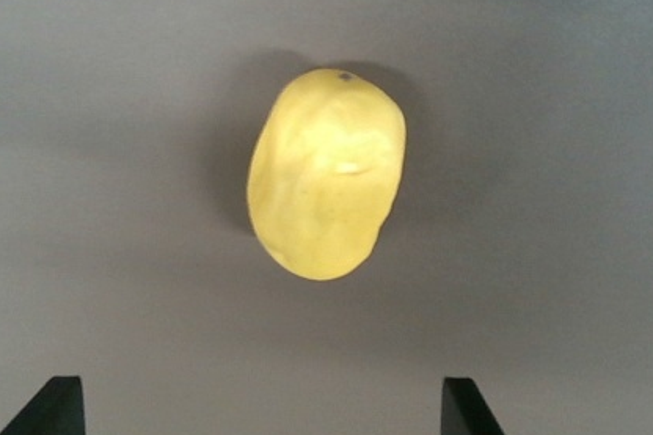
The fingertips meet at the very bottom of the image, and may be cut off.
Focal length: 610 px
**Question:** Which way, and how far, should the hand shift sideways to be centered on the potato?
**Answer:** For the potato: 20 millimetres right.

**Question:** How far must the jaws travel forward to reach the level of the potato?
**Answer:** 44 millimetres in the pointing direction.

